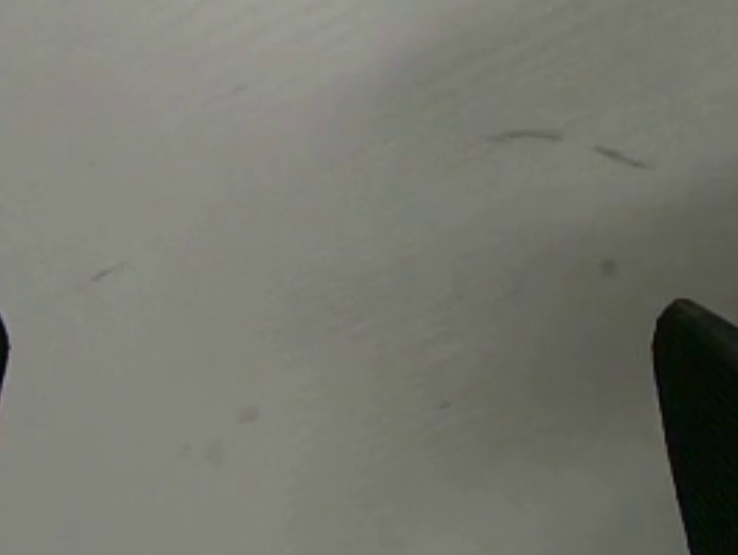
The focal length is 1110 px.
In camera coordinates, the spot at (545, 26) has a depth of 23.7 centimetres.
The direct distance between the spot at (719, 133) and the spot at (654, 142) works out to 1.4 centimetres.
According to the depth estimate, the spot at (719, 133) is 23.8 centimetres from the camera.
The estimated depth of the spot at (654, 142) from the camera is 24.1 centimetres.
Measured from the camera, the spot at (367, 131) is 25.3 centimetres away.
